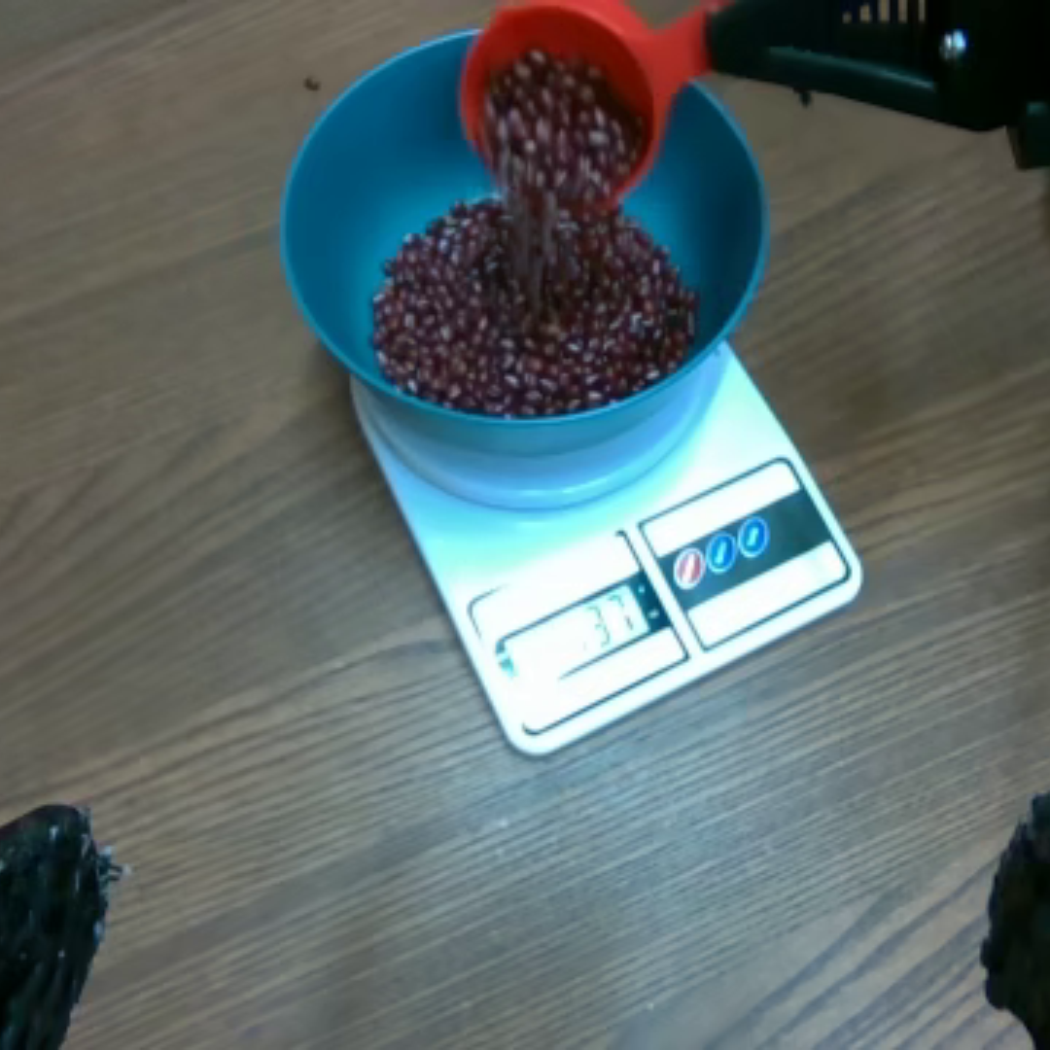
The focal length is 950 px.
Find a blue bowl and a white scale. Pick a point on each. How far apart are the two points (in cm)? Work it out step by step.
Blue bowl: at (389, 164), depth ≈ 37.0 cm
White scale: at (634, 555), depth ≈ 36.7 cm
Difference in the image plane ≈ 18.0 cm
Depth difference = 37.0 − 36.7 = 0.3 cm
Total distance = √(difference in the image plane² + depth difference²) = √(18.0² + 0.3²) = 18.0 cm
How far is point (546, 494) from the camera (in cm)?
35.8
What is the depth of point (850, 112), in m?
0.476
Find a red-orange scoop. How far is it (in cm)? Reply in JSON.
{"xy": [654, 48], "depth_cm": 26.9}
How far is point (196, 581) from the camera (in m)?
0.384
